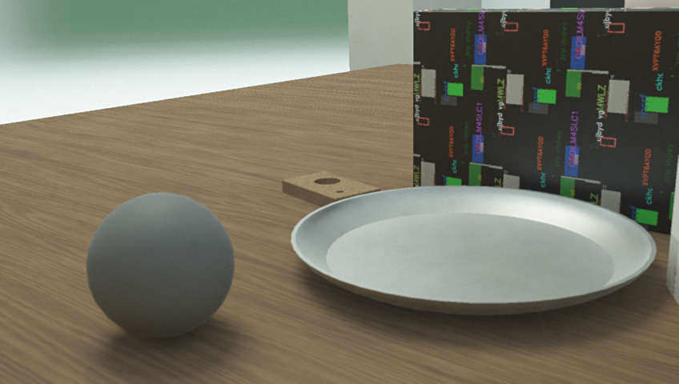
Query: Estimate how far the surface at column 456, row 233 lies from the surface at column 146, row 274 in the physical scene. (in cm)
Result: 19 cm
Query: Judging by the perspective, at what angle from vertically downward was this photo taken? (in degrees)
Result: 75 deg
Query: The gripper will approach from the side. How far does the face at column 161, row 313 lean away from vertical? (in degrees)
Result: 17 deg
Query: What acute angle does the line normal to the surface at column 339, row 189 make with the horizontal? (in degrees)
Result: 90 deg
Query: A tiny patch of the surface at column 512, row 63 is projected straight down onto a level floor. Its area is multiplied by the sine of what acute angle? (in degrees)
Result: 0 deg
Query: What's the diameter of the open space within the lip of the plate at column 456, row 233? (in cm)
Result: 17 cm
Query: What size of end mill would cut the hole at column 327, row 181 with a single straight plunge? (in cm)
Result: 2 cm
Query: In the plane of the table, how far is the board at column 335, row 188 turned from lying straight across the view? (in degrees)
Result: 54 deg
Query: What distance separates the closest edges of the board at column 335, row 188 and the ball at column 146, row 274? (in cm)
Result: 14 cm
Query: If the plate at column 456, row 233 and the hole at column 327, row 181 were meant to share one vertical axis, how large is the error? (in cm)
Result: 15 cm
